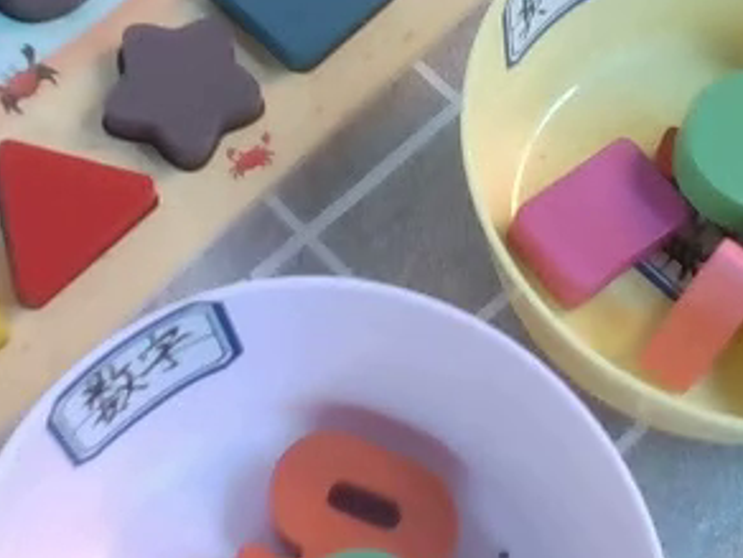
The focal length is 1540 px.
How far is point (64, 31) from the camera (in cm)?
35.0
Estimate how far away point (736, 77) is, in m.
0.332
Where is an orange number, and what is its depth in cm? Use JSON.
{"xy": [357, 493], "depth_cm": 29.8}
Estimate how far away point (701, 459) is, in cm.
31.6
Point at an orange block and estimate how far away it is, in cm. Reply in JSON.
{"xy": [706, 312], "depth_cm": 31.1}
